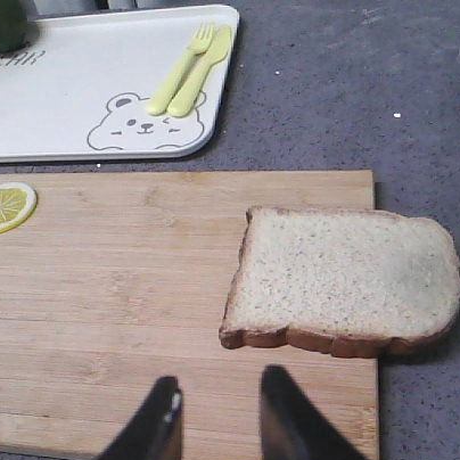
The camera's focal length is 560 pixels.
| lateral correction for the bare wooden cutting board at <50, 321> | Left. |
| the bare wooden cutting board at <50, 321> ahead of fingertips along the gripper's axis | 24.6 centimeters. |
